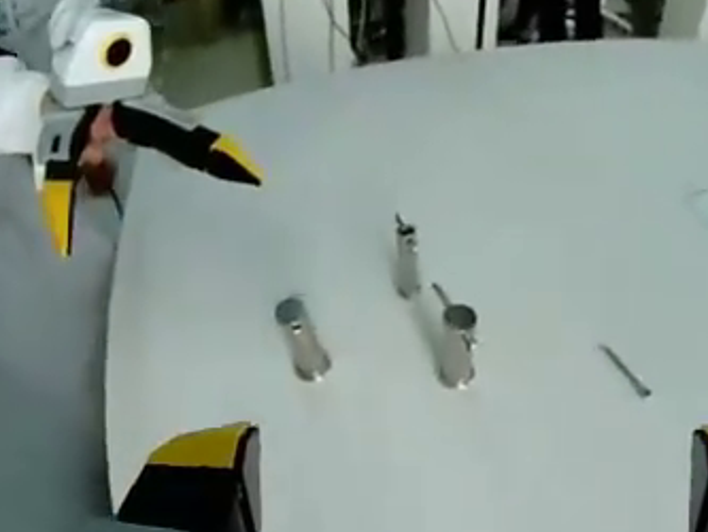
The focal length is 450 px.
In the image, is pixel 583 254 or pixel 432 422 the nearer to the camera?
pixel 432 422

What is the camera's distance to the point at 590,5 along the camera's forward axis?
1.79 m

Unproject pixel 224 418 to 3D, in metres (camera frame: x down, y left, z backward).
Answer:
(0.102, 0.092, -0.287)

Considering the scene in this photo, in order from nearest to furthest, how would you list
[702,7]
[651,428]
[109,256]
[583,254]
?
1. [651,428]
2. [583,254]
3. [109,256]
4. [702,7]

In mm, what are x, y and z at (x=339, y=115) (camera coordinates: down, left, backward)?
(-185, 23, -542)

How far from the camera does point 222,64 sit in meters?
2.79

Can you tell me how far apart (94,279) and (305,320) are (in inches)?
10.21

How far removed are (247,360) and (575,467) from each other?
0.756 feet

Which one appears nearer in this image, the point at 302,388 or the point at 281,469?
the point at 281,469

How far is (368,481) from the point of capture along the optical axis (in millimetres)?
248

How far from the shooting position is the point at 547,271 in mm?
338

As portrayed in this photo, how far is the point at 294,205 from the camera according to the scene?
429 millimetres

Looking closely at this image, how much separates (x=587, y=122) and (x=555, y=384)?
1.219 ft

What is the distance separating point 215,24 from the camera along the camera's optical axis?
335.2 cm

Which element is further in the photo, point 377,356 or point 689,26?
point 689,26

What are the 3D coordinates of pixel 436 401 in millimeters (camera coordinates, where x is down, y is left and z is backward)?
(88, -51, -278)

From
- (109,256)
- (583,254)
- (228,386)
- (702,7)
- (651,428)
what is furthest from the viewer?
(702,7)

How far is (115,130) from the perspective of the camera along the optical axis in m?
0.31

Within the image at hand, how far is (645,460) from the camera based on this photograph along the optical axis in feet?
0.72

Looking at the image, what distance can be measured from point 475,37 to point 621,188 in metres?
1.95

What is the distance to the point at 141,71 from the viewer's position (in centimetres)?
28.7

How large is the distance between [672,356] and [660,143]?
1.051 feet
